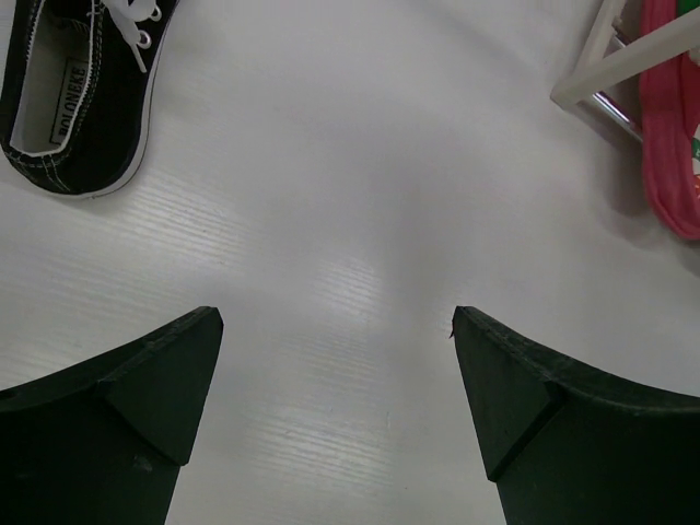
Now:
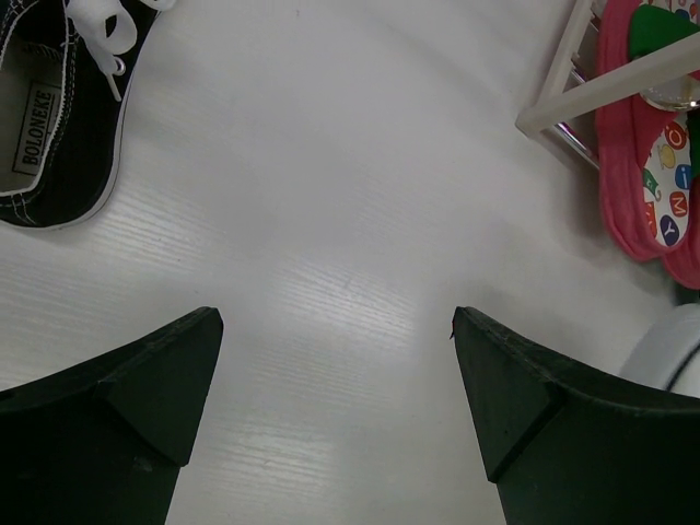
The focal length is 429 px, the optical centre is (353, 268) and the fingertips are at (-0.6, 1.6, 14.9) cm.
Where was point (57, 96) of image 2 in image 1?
[90, 72]
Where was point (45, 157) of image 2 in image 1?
[73, 121]
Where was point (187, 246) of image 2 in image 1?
[212, 217]
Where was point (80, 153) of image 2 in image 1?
[107, 121]
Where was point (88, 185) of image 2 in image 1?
[116, 152]
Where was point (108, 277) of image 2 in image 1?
[137, 245]
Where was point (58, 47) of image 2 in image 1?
[86, 19]
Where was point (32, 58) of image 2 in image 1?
[66, 35]
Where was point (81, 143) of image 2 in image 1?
[108, 112]
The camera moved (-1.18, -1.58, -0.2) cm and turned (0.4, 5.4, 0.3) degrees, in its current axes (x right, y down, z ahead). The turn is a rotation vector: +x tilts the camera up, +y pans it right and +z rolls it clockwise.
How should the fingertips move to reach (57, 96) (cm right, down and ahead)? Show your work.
Match in image 1: (90, 72)
Lens distortion: small
Without the rotation = (90, 72) rotated by (-0.4, -5.4, -0.3) degrees = (31, 64)
Shift in y = 64 - 96 = -32 px
Pixels from centre = 64 - 268 = -204 px
Depth = (focal length * move down - pixels from centre * move ahead) / shift = (429 * (-1.58) - (-204) * (-0.2)) / (-32) = (-677.82 - 40.8) / (-32) = -718.62 / (-32) = 22.5 cm
Right of the camera ≈ -15.7 cm
Down from the camera ≈ -9.1 cm
From the fingertips = (right, down, depth) - fingertips = (-15.7, -9.1, 22.5) - (-0.6, 1.6, 14.9) = (-15.1, -10.7, 7.6) cm
Is that point where the fingertips would close? no
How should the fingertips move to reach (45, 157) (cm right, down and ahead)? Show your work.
Match in image 1: (73, 121)
Lens distortion: small
Without the rotation = (73, 121) rotated by (-0.4, -5.4, -0.3) degrees = (11, 116)
Shift in y = 116 - 157 = -41 px
Pixels from centre = 116 - 268 = -152 px
Depth = (focal length * move down - pixels from centre * move ahead) / shift = (429 * (-1.58) - (-152) * (-0.2)) / (-41) = (-677.82 - 30.4) / (-41) = -708.22 / (-41) = 17.3 cm
Right of the camera ≈ -12.6 cm
Down from the camera ≈ -4.6 cm
From the fingertips = (right, down, depth) - fingertips = (-12.6, -4.6, 17.3) - (-0.6, 1.6, 14.9) = (-12.0, -6.2, 2.4) cm
Is that point where the fingertips would close? no
